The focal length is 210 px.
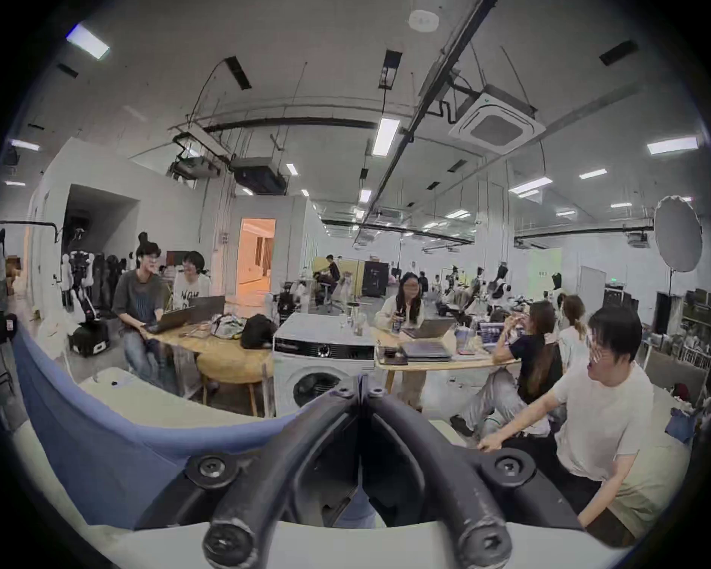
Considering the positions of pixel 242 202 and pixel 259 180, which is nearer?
pixel 259 180

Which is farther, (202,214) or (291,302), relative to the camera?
(202,214)

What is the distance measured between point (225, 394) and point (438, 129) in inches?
274.64

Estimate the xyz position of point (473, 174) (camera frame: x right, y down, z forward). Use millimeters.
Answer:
(3392, -3198, 5075)

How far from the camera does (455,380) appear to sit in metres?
2.48

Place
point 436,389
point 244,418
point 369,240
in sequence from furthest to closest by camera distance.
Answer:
point 369,240 > point 436,389 > point 244,418

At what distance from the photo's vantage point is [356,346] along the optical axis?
117.5 centimetres

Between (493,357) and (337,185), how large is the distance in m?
8.28

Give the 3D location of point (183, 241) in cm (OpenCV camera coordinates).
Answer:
(-452.5, -114.4, 441.2)

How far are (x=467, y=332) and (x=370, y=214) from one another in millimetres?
7253

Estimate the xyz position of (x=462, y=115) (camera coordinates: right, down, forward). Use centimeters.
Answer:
(134.8, -214.0, 193.5)

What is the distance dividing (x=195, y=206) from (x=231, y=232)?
136.7 centimetres

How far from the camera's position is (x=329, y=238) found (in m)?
7.87

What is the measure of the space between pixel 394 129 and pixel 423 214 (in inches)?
237.59

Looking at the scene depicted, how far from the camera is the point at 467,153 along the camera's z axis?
535.9cm

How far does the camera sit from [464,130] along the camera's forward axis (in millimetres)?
2186

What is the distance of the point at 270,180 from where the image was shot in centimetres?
482.4

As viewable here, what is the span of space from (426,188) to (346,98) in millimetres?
5989

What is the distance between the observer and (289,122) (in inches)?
116.15

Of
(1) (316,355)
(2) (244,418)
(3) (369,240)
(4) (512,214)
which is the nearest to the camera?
(2) (244,418)

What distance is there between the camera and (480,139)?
2.25m

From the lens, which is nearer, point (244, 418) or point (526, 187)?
point (244, 418)

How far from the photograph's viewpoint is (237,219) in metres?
5.51
